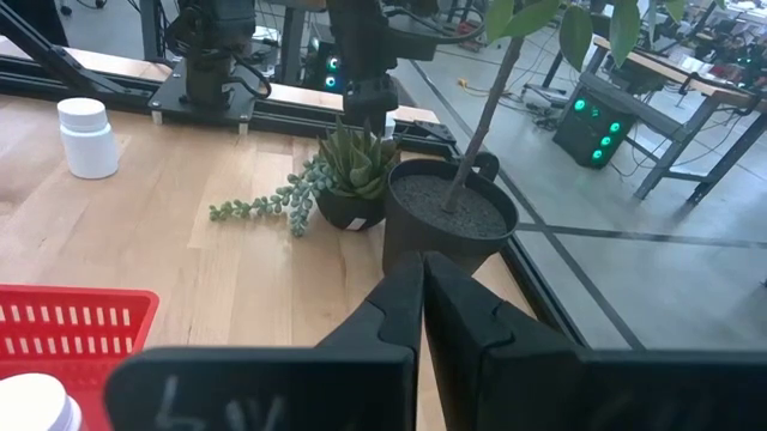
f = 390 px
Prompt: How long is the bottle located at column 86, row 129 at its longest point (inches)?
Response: 3.0 inches.

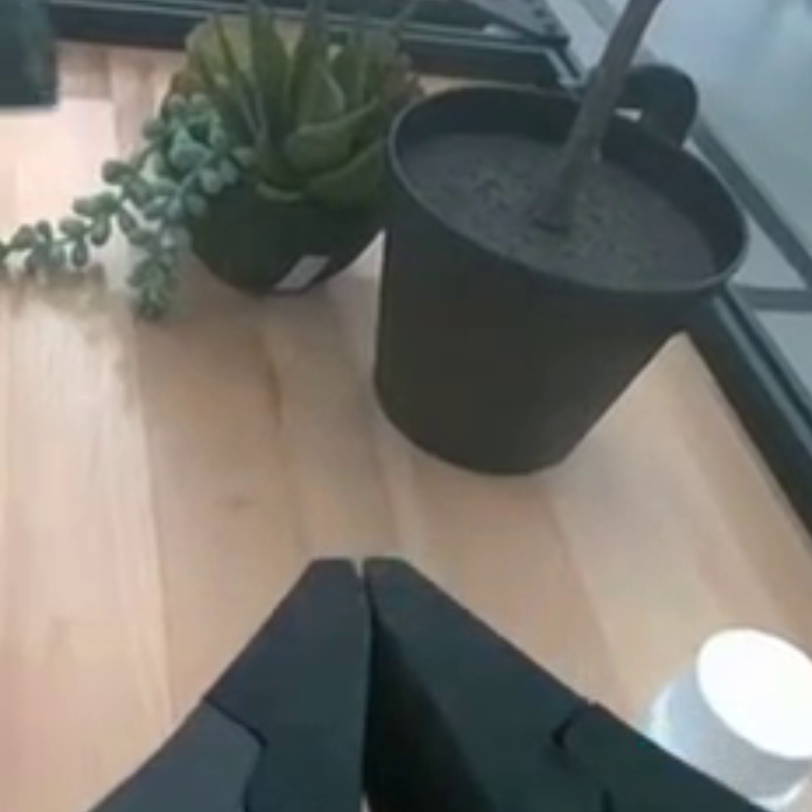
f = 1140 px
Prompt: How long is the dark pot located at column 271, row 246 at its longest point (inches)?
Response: 2.5 inches.

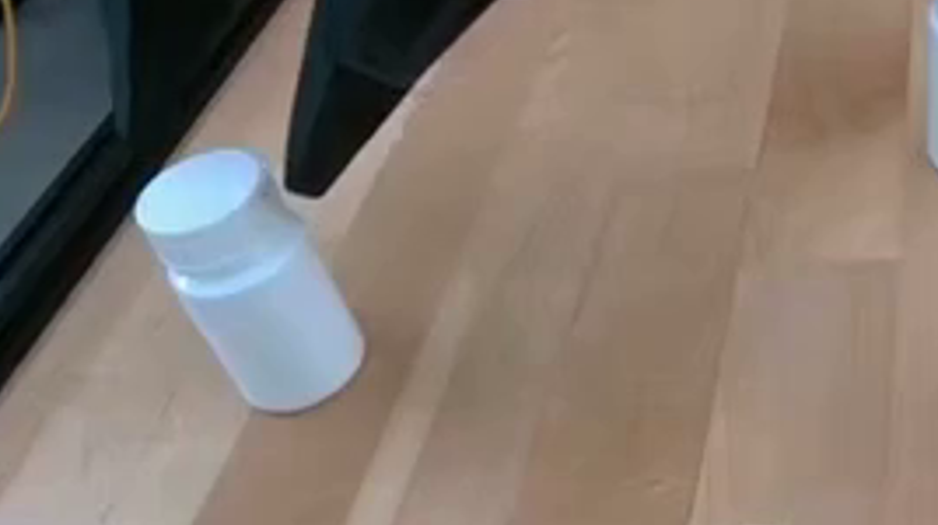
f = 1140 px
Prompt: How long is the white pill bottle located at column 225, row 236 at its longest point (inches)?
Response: 2.9 inches.

